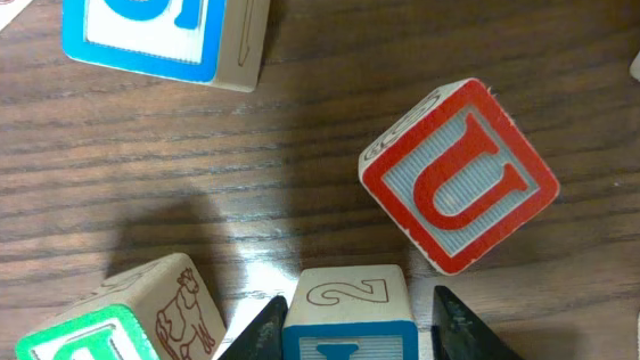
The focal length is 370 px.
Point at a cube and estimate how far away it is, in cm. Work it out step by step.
Position in the image: (457, 177)
Opposite edges: (396, 223), (516, 127)
Span in the image = √((516 − 396)² + (223 − 127)²) = 154 px
Physical span ≈ 3.0 cm
Distance = focal length × physical span ÷ span in the image = 370 × 3.0 ÷ 154 = 7.2 cm
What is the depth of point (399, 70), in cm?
9.9
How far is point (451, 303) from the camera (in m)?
0.08
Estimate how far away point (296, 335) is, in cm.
8.0
